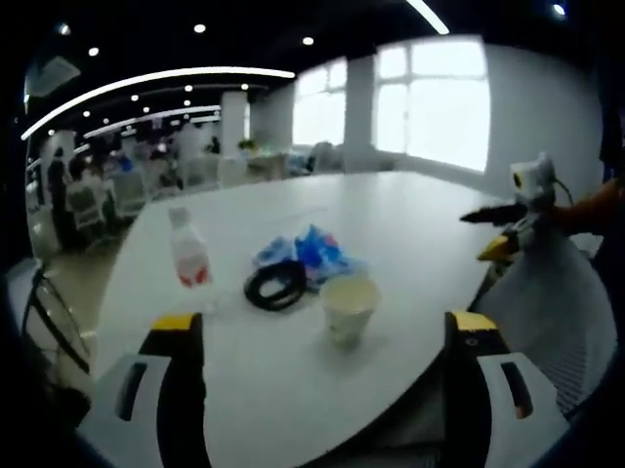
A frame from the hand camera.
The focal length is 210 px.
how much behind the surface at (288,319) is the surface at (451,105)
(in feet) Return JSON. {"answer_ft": 5.0}
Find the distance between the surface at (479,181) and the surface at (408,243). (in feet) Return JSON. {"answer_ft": 6.9}
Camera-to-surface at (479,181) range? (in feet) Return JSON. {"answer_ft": 6.0}
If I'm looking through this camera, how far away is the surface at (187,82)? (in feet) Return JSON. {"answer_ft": 10.6}
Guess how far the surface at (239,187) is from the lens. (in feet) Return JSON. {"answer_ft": 3.6}
